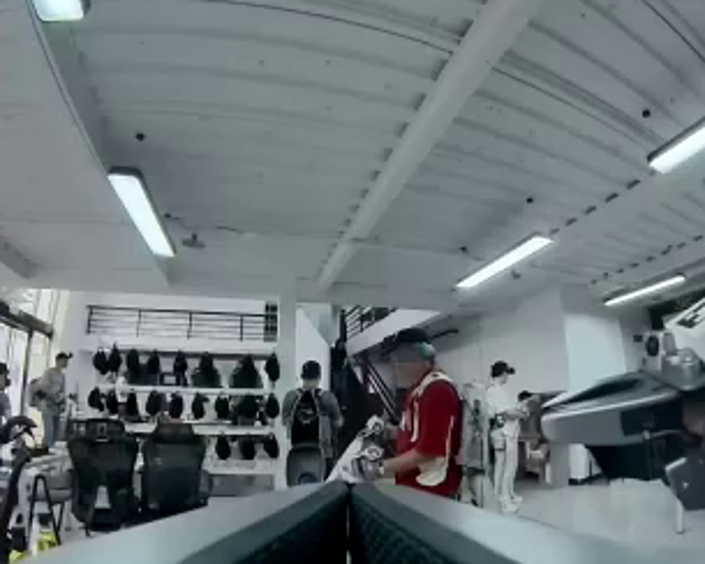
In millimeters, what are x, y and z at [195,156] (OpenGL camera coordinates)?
(-1064, 881, -2230)

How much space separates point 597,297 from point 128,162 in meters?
6.073

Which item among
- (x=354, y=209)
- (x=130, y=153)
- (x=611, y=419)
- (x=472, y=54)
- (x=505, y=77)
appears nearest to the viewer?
(x=611, y=419)

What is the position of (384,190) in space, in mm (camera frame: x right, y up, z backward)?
(236, 668, -2525)

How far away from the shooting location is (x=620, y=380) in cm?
24.4

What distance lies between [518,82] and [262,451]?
3745mm

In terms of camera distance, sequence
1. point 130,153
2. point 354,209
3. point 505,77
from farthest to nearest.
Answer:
point 354,209 > point 130,153 > point 505,77

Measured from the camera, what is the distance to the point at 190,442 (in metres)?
2.518

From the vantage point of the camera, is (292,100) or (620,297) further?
(620,297)

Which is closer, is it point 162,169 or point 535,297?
point 162,169

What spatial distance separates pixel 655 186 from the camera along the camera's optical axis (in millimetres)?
2488

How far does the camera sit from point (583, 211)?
299.2 centimetres

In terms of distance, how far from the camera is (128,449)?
6.774 ft

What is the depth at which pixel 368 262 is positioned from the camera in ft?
13.373

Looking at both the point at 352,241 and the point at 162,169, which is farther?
the point at 352,241

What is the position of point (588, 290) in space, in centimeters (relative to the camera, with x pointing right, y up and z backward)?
(362.4, -6.1, -483.8)

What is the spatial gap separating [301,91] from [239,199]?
3.960ft

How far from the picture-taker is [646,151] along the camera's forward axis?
2.138m

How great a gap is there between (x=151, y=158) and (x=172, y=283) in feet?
7.213

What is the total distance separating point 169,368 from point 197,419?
2.057 ft

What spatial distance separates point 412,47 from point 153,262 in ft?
10.179

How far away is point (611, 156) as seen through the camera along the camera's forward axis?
88.26 inches

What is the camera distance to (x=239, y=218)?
9.977ft
